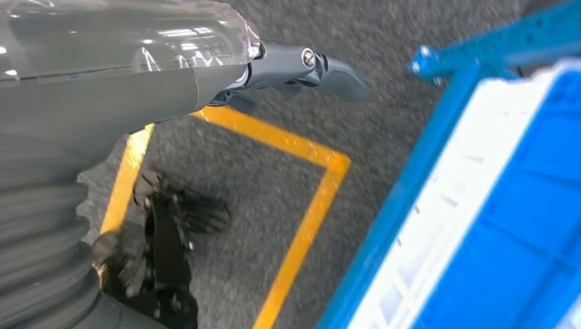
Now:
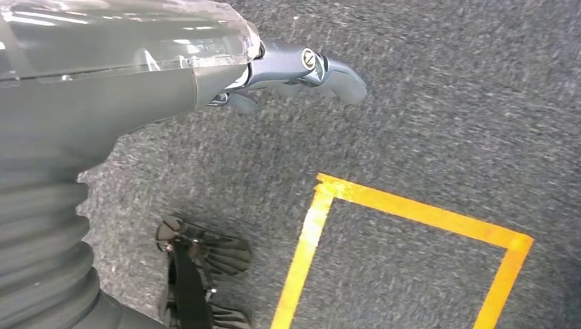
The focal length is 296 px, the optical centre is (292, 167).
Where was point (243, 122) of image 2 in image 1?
hidden
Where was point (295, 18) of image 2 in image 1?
out of view
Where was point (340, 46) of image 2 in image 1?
out of view
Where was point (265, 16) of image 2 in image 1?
out of view
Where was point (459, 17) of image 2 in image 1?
out of view
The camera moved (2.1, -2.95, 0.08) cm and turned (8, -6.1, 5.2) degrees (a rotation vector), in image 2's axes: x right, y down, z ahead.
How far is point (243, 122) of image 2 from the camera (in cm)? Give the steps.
Match in image 1: hidden, so can't triangulate
Depth ≈ 49.6 cm
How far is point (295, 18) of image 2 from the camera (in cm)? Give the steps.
Match in image 1: out of view, so can't triangulate
Depth ≈ 47.7 cm
